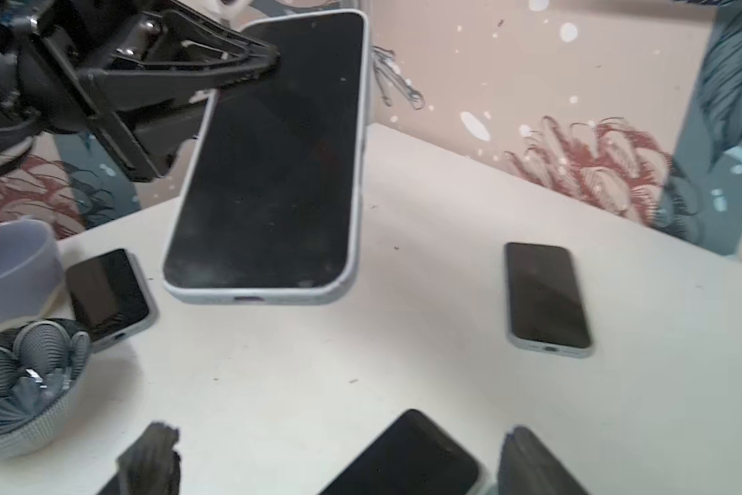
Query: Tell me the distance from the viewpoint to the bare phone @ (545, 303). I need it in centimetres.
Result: 45 centimetres
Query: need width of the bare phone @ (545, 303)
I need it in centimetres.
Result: 7 centimetres
